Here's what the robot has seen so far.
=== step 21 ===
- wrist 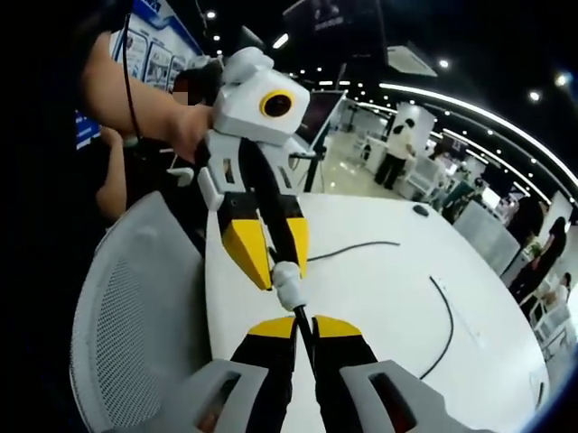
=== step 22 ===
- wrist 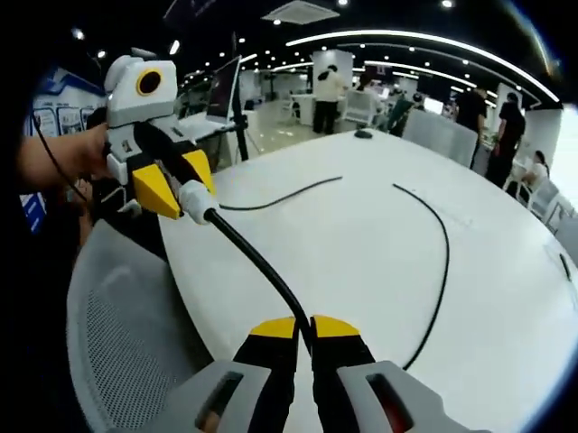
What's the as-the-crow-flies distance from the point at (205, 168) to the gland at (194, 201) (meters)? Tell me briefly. Just about 0.043 metres.
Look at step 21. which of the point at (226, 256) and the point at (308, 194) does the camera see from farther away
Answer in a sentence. The point at (308, 194) is deeper.
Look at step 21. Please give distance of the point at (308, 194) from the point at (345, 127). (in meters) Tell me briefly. Close to 5.646 metres.
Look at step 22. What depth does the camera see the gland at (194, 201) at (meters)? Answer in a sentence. The camera is 0.101 metres from the gland at (194, 201).
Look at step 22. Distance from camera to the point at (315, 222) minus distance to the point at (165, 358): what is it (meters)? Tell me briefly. 0.224 metres behind.
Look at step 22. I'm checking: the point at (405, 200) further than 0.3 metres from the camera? Yes
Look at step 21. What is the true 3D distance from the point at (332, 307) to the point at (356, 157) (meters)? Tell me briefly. Roughly 4.785 metres in a straight line.
